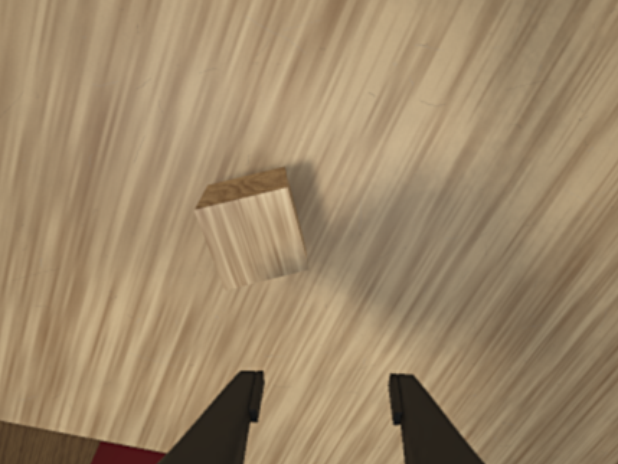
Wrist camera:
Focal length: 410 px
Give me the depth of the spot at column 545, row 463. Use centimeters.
Its depth is about 31.9 centimeters.
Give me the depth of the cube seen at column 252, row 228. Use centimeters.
Its depth is about 18.1 centimeters.
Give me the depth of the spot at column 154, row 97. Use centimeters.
Its depth is about 19.8 centimeters.
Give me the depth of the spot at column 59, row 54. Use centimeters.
Its depth is about 18.9 centimeters.
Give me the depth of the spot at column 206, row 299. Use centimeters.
Its depth is about 23.7 centimeters.
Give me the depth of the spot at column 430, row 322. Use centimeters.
Its depth is about 25.6 centimeters.
